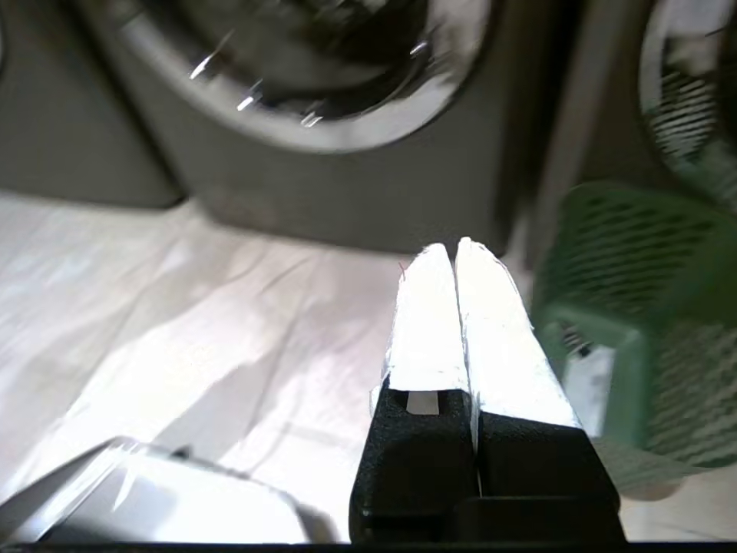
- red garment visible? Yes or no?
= No.
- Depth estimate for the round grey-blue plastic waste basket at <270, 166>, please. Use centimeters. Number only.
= Not in view.
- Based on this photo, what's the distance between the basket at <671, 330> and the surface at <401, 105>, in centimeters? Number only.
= 56.0
